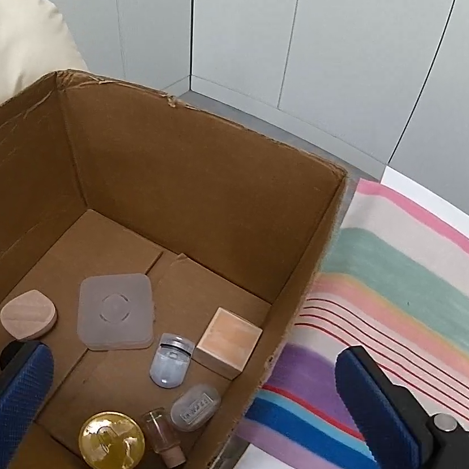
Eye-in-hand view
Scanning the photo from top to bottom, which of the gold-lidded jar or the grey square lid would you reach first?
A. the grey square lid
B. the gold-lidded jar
A. the grey square lid
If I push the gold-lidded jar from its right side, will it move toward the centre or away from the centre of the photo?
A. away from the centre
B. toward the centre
A. away from the centre
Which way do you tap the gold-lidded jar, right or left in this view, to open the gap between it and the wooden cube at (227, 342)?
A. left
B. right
A. left
